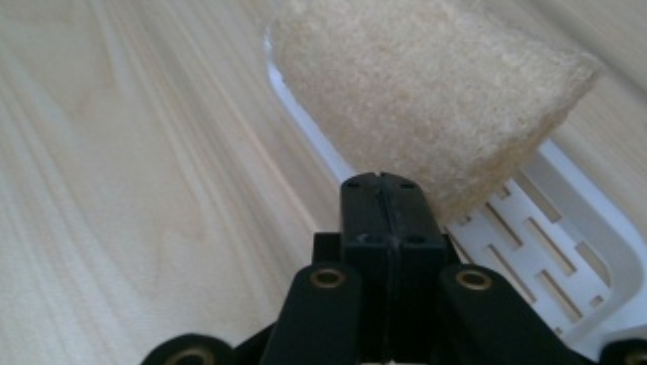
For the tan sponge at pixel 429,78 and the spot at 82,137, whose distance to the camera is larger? spot at 82,137
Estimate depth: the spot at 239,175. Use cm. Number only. 15.7
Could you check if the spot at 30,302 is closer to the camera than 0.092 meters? No
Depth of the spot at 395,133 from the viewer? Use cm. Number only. 10.6
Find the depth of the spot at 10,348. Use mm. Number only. 134
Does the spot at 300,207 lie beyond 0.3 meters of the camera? No
